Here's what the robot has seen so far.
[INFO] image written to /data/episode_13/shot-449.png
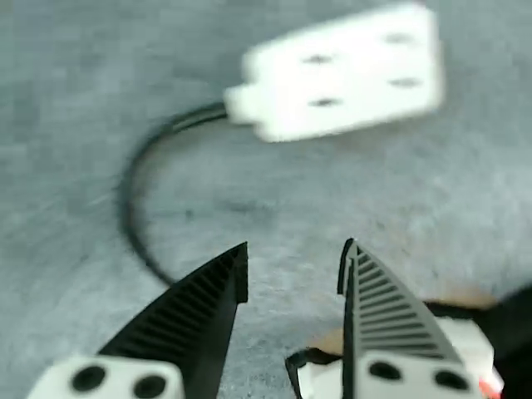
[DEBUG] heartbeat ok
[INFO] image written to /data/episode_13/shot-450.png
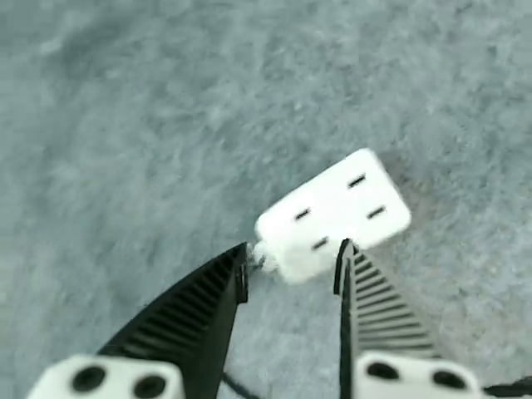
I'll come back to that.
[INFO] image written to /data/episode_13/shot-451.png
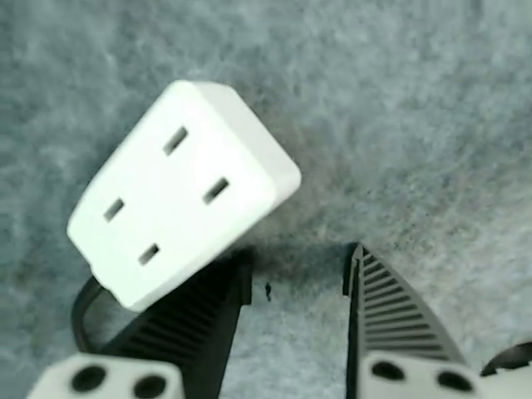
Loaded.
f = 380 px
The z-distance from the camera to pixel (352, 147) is 4.4 inches.
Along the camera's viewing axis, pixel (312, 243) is 5.0 inches out.
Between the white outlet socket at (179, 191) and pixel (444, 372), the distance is 2.7 inches.
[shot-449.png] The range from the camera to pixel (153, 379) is 2.9 inches.
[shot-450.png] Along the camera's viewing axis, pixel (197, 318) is 3.7 inches out.
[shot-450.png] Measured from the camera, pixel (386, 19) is 4.6 inches away.
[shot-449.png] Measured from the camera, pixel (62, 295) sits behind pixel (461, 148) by 1.5 inches.
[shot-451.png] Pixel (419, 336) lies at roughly 3.5 inches from the camera.
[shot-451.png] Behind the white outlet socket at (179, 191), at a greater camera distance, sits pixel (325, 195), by 1.2 inches.
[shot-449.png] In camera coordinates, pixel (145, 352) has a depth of 3.3 inches.
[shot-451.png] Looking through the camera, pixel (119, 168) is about 3.7 inches away.
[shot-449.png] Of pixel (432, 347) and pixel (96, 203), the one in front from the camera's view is pixel (432, 347).
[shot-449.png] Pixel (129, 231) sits 6.1 inches from the camera.
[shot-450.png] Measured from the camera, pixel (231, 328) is 4.6 inches away.
